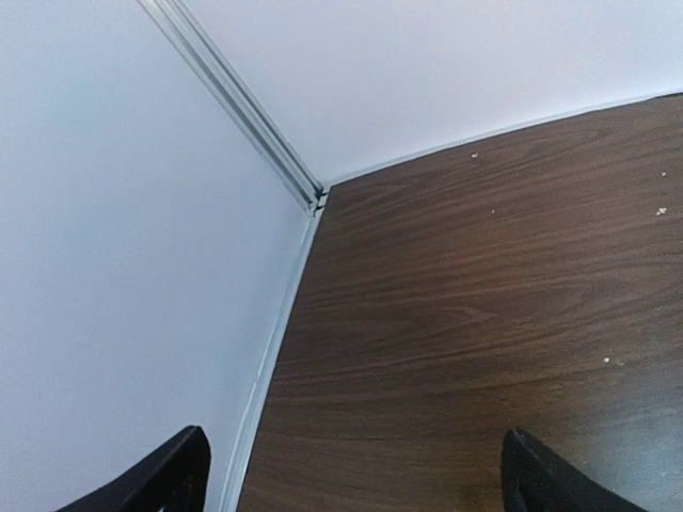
How far is the point at (440, 476) from me, looking through this camera?
[a] 7.6 in
[b] 4.9 in
a
Depth reading at the point at (637, 302)?
[a] 7.5 in
[b] 16.0 in
a
Check: the point at (619, 83) nearer than 22 in to camera?
[a] Yes
[b] No
a
